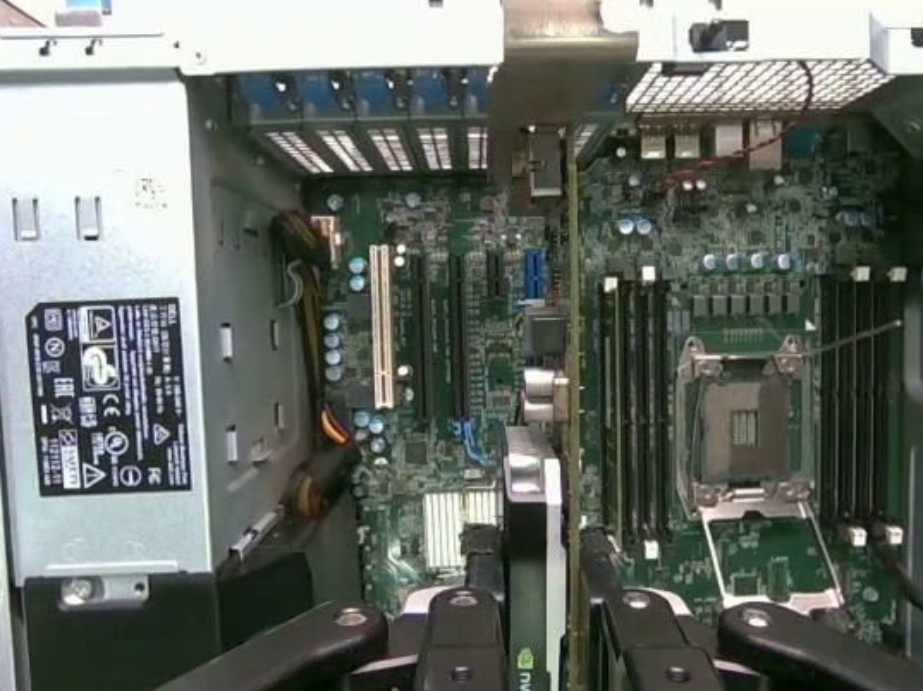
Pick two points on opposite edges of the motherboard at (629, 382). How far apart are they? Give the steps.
True size ≈ 31.7 cm
Edges: (327, 385), (897, 381)
Apparent size = √((897 - 327)² + (385 - 381)²) = 570 px
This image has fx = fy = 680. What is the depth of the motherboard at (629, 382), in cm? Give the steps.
Depth = focal length · true size / apparent size = 680 · 31.7 / 570 = 37.8 cm
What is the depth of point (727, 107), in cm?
32.5
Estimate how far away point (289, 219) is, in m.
0.296
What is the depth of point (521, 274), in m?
0.369
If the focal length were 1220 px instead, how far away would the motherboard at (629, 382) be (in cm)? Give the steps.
Depth = focal length · true size / apparent size = 1220 · 31.7 / 570 = 67.8 cm
